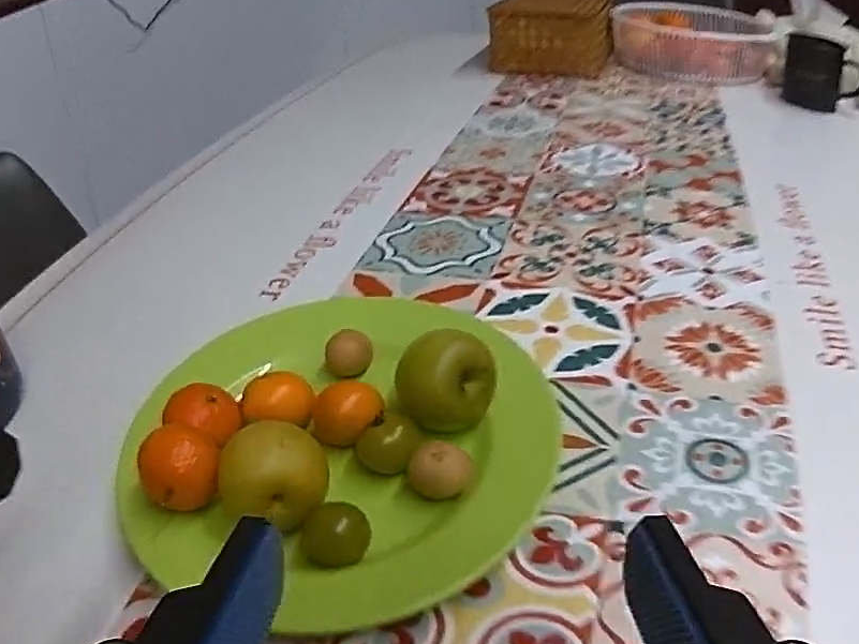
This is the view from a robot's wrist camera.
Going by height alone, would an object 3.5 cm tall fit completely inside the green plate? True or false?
False
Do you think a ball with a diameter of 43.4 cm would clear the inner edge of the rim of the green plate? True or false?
False
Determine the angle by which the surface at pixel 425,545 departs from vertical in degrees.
69 degrees
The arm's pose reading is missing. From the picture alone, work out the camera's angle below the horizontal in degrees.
36 degrees
